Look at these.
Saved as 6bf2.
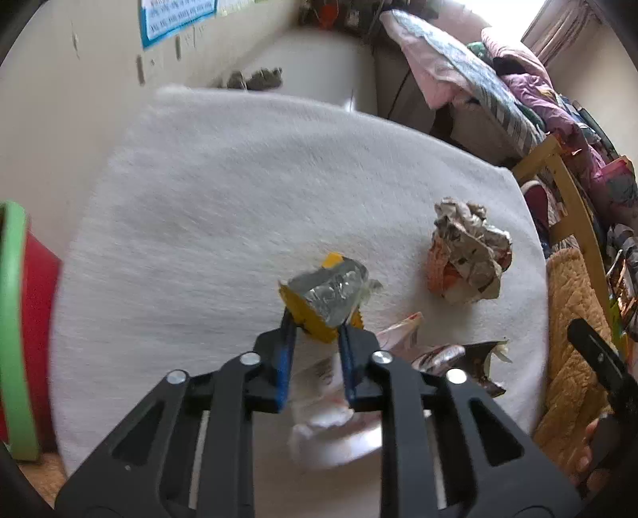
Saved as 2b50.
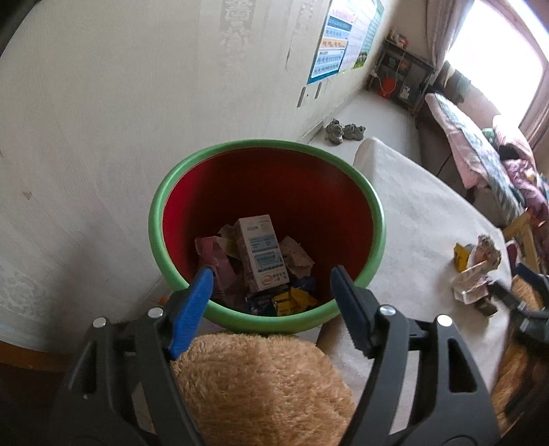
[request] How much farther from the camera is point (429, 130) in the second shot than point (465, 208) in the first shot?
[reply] 1.101m.
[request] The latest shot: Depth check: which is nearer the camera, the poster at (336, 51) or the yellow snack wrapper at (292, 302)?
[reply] The yellow snack wrapper.
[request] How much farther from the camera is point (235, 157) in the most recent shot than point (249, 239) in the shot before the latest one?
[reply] 0.132m.
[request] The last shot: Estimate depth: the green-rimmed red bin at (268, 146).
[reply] 0.284m.
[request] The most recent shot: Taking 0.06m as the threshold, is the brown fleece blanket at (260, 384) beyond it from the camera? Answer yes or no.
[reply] Yes.
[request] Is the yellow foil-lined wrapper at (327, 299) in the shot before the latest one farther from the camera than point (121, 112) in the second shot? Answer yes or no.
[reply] No.
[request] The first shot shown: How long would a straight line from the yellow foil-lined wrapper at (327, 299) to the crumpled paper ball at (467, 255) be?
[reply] 0.101m.
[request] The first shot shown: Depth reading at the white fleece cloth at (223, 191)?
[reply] 0.159m.
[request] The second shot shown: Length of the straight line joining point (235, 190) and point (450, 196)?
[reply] 0.453m.
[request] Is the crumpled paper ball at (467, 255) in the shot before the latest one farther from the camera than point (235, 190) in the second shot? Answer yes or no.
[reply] No.
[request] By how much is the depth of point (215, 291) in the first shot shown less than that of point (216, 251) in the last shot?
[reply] 0.150m.
